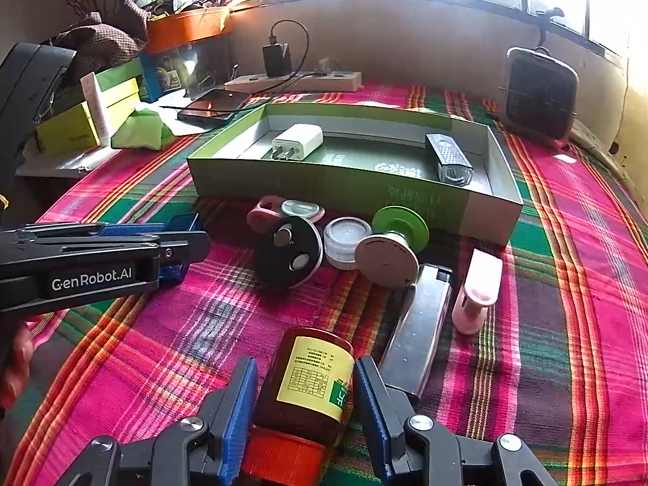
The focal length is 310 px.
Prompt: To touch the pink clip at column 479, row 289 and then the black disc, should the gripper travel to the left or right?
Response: left

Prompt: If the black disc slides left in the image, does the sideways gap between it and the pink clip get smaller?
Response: no

